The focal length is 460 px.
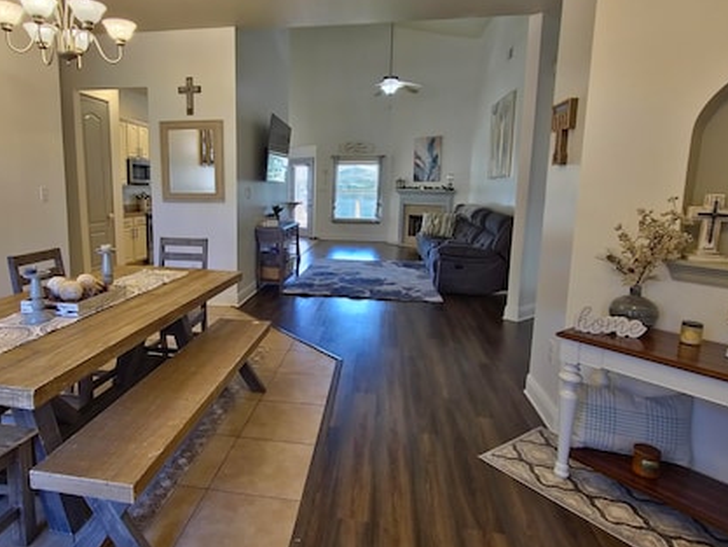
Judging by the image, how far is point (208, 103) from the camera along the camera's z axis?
14.2 ft

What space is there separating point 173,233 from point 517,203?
11.3ft

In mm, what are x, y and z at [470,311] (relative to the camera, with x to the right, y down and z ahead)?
(1045, 388, 4984)

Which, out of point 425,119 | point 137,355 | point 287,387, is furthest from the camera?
point 425,119

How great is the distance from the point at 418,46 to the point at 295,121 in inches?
118

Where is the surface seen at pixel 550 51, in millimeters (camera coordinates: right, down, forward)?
(1616, -1984, 4307)

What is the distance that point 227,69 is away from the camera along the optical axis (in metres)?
4.27

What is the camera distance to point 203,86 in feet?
14.1

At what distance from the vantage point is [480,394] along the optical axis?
3.04 meters

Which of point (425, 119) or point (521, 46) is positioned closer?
point (521, 46)

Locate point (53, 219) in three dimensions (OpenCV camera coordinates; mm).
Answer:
(-2522, -435, 3380)

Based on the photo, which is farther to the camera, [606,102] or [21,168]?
[21,168]

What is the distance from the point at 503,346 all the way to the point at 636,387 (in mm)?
1650

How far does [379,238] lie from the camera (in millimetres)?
10533

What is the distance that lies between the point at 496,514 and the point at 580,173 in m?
1.53

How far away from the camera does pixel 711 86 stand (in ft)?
6.49

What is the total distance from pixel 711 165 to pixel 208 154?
3843 millimetres

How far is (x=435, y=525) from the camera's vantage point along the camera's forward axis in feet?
6.08

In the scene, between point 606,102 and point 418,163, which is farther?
point 418,163

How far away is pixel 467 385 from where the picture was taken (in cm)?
315

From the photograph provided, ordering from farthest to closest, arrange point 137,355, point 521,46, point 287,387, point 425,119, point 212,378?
1. point 425,119
2. point 521,46
3. point 287,387
4. point 137,355
5. point 212,378

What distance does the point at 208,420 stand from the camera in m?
2.40

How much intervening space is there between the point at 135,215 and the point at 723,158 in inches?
248
